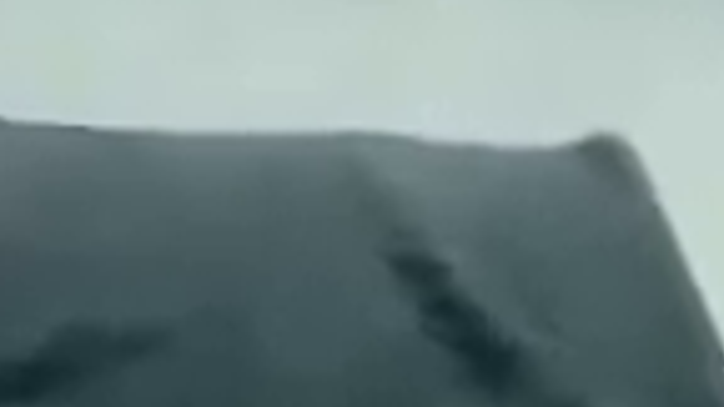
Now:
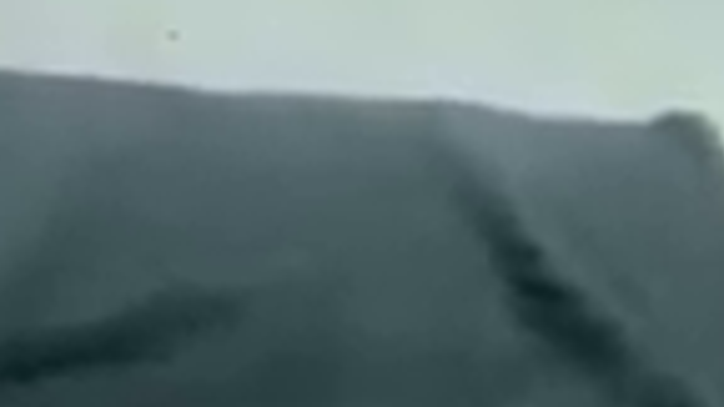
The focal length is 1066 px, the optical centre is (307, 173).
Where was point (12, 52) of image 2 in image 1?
out of view
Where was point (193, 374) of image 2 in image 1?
[115, 404]
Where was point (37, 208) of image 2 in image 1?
out of view
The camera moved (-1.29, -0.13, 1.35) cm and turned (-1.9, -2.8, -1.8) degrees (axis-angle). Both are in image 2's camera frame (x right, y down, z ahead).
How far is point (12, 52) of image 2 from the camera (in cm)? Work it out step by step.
Same point in image 1: out of view, so can't triangulate
Estimated depth ≈ 64.6 cm
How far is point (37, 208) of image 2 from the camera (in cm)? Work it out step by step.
Same point in image 1: out of view, so can't triangulate
Estimated depth ≈ 45.4 cm
